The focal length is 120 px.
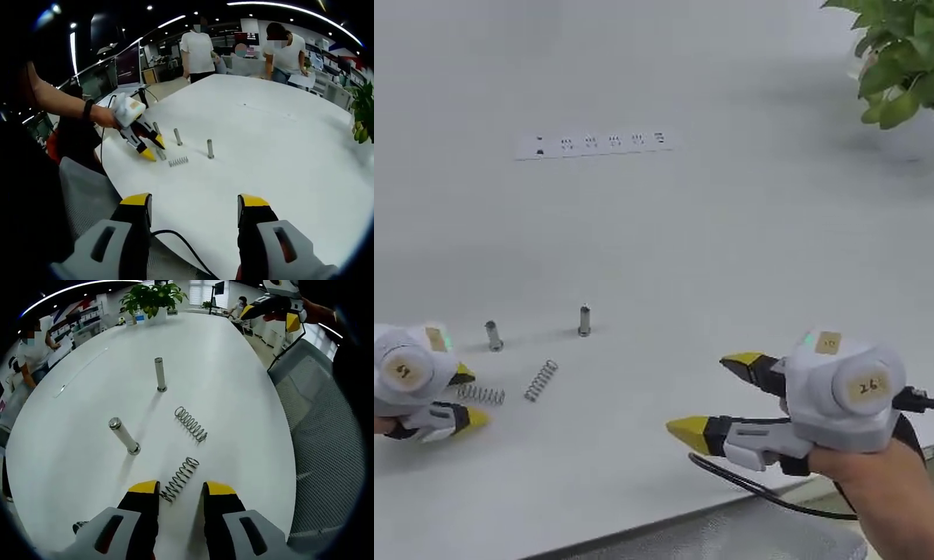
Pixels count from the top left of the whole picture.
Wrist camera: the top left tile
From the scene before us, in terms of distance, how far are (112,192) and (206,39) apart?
5.188 feet

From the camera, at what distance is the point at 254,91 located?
0.636m

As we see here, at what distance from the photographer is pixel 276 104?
0.489 metres

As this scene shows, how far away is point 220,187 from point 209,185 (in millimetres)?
24

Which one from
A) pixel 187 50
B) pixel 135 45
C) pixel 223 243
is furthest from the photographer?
pixel 187 50

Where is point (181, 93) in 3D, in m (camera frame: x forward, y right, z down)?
(0.754, -0.067, -0.317)

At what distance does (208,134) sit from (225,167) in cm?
13.9

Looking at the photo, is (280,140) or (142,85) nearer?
(280,140)

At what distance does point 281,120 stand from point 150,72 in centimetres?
527.1

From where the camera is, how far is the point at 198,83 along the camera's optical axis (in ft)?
2.947

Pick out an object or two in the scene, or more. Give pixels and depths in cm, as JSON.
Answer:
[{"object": "table", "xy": [251, 151], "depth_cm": 31.0}, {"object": "pins", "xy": [209, 149], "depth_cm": 30.2}]

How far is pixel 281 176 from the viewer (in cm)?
23.2

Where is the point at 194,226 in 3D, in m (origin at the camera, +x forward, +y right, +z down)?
(0.200, 0.004, 0.161)

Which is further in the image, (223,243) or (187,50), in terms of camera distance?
(187,50)

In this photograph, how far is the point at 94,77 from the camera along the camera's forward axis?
3.764 m

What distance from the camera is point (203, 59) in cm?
115.8

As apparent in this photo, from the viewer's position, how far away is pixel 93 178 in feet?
0.867

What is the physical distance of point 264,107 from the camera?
47.6 centimetres
